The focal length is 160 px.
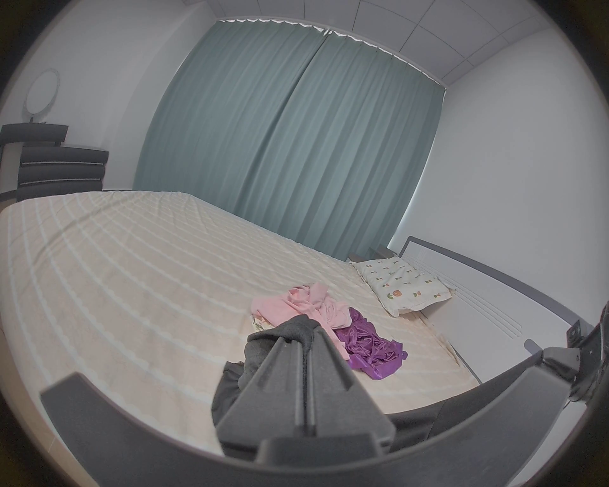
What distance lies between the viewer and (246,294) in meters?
0.474

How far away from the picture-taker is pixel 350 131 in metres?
1.398

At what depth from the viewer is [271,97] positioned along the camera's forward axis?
52.17 inches

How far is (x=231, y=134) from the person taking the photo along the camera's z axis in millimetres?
1444

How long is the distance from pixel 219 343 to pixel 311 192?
147.3 cm

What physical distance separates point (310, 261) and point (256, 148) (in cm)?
125.4

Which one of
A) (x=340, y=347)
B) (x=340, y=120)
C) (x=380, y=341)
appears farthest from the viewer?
(x=340, y=120)

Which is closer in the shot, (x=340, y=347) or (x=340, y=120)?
(x=340, y=347)

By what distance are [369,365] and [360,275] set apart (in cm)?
84.8

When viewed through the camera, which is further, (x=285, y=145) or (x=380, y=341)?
(x=285, y=145)

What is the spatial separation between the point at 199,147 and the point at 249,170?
2.369ft

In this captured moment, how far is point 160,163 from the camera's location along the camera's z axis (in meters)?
1.532

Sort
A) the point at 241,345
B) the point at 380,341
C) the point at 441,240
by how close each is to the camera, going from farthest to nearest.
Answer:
1. the point at 441,240
2. the point at 380,341
3. the point at 241,345

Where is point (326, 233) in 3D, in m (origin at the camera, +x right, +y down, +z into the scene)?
(0.228, -0.102, 1.658)

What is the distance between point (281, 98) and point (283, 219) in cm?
126.6

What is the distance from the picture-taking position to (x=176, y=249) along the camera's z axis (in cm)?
49.7

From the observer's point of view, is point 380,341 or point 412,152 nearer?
point 380,341

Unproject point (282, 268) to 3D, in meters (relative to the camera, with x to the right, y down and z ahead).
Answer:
(-0.099, 0.117, 0.757)

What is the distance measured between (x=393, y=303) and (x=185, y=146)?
96.03 inches

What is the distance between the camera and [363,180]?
1515mm

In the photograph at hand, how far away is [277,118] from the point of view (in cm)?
139.8

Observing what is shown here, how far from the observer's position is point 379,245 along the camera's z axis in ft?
5.540

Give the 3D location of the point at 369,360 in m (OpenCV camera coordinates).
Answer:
(0.172, 0.304, 0.355)
